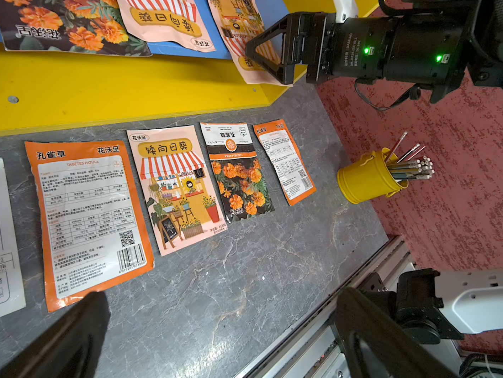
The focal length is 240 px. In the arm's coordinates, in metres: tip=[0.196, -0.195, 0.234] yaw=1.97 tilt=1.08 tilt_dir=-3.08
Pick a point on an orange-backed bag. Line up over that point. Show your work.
Orange-backed bag: pixel (94, 235)
Where the gripper would land: (112, 308)
Error right in the picture ≈ -0.034 m
Error up in the picture ≈ 0.069 m
Picture right, in the arm's axes = (cos(yaw), sin(yaw)) = (cos(1.97), sin(1.97)) = (-0.389, 0.921)
Picture up, in the arm's axes = (-sin(yaw), cos(yaw)) = (-0.921, -0.389)
Move = error right * picture right + error up * picture up = -0.034 * (-0.389, 0.921) + 0.069 * (-0.921, -0.389) = (-0.050, -0.058) m
Target = tip + move = (0.196, -0.195) + (-0.050, -0.058) = (0.146, -0.253) m
Distance to move = sqrt((-0.050)^2 + (-0.058)^2) = 0.077 m
Lined up already (within 0.02 m)? 0.077 >= 0.02, so no
